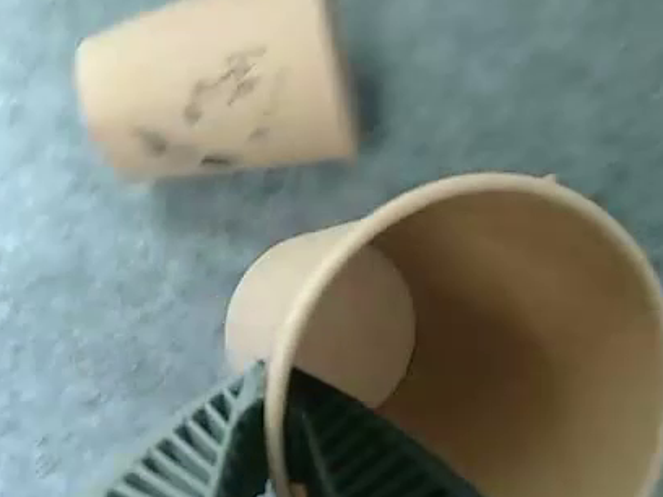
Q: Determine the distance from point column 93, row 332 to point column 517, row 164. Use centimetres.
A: ~19.1 cm.
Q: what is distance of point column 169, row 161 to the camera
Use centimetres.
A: ~27.8 cm.
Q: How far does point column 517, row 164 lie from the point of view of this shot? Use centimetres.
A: ~31.8 cm.
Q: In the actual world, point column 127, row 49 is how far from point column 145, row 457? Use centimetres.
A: ~19.2 cm.
